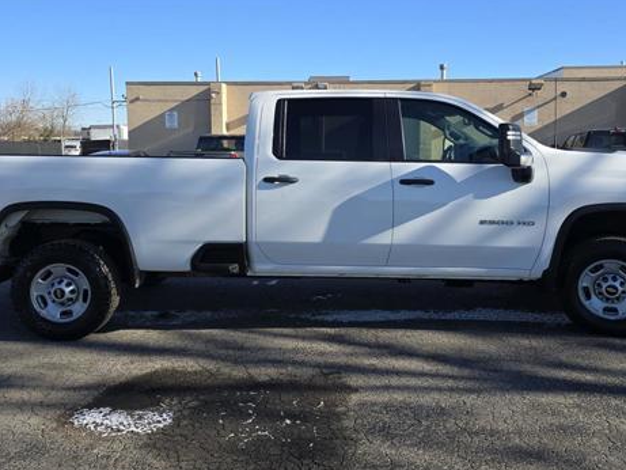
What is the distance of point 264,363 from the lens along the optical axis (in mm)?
4789

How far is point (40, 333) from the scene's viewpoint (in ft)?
17.6

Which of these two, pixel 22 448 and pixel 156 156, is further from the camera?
pixel 156 156

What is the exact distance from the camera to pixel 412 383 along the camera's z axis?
438 centimetres

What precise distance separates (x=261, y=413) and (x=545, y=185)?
2807 mm

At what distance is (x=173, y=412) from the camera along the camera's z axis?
158 inches

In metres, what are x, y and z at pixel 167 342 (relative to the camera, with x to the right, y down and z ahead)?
(-1.17, 0.87, 5.31)

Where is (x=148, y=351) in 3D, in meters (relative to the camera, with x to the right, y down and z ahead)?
(-1.28, 0.90, 5.12)

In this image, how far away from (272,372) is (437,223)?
5.67ft

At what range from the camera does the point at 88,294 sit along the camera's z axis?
209 inches

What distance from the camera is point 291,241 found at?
17.1 ft

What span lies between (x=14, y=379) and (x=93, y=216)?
142cm

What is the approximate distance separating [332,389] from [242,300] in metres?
2.42

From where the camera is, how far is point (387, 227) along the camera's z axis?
5.12m

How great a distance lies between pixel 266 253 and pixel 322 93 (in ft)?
4.59

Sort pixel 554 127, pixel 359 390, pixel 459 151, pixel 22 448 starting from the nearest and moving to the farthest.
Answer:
pixel 22 448, pixel 359 390, pixel 459 151, pixel 554 127

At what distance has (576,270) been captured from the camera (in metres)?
5.15

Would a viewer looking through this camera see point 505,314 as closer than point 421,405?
No

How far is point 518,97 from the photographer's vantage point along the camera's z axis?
30.2m

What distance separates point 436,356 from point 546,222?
1.38m

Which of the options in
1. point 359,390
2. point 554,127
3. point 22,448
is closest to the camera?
point 22,448

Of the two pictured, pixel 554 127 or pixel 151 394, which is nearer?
pixel 151 394

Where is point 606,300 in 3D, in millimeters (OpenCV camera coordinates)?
(2367, 529, 5224)
